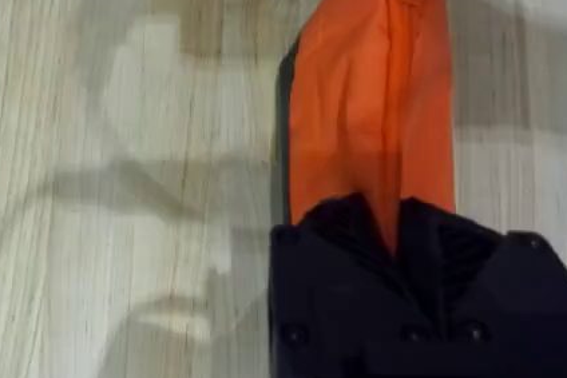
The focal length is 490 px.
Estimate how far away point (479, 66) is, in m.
0.290
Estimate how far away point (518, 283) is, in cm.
14.2
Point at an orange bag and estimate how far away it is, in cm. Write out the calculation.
Location: (368, 136)
Opposite edges: (289, 112), (450, 107)
Apparent size = sqrt((450 - 289)**2 + (112 - 107)**2) = 161 px
Actual size ~ 6.7 cm
Distance from the camera = focal length * actual size / apparent size = 490 * 6.7 / 161 = 20.4 cm
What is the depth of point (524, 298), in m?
0.137
